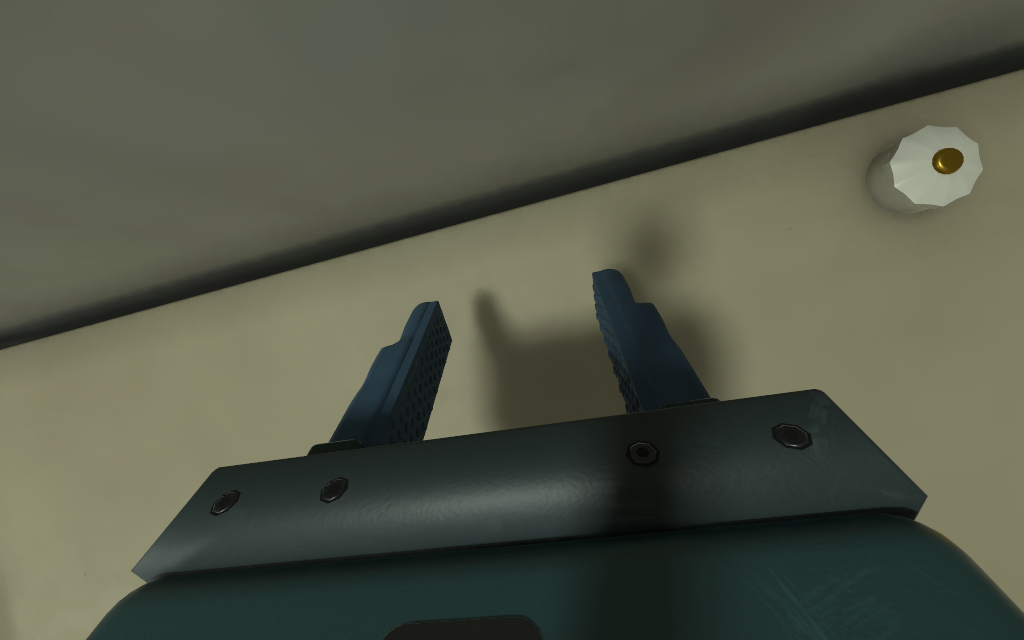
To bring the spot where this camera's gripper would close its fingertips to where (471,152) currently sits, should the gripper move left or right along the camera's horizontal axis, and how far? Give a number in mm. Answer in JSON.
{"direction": "left", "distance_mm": 20}

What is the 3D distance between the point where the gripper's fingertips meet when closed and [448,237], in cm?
8.3

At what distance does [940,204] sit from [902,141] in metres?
0.033

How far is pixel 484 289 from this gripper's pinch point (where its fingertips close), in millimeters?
62

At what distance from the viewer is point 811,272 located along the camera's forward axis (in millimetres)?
190

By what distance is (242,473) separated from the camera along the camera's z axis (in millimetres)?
71

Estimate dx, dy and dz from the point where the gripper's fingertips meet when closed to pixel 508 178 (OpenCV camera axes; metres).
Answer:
(-0.004, -0.069, 0.045)

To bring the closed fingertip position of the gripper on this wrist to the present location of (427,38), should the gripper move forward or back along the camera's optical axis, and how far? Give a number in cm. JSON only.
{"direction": "back", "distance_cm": 5.6}

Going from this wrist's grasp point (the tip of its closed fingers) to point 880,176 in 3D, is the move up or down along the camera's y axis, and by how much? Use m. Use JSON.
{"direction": "up", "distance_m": 0.062}

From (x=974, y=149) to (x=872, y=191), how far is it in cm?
3.5

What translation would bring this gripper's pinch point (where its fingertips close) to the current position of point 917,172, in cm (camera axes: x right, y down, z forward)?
(17.6, -6.0, 1.5)

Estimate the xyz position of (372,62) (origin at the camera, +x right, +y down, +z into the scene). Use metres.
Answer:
(-0.037, -0.068, 0.100)

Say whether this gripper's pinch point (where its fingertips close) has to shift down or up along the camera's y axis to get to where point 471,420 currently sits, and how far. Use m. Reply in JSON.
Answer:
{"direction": "down", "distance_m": 0.061}

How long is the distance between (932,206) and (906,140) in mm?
32

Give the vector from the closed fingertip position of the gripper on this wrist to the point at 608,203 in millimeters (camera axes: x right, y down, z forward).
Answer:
(49, -57, 50)

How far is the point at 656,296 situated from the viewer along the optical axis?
0.654ft

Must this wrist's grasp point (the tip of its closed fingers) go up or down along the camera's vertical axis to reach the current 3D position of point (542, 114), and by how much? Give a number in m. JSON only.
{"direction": "up", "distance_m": 0.073}

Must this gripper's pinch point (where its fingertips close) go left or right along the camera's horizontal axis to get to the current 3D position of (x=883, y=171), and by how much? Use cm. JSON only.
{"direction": "right", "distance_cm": 17.0}

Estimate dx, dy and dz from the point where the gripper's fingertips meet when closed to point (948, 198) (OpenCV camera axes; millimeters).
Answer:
(191, -49, 15)

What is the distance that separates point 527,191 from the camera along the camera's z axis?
22.3cm
